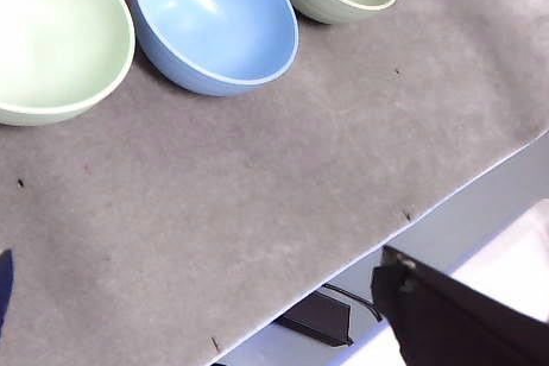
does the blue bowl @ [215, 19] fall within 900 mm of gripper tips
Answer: Yes
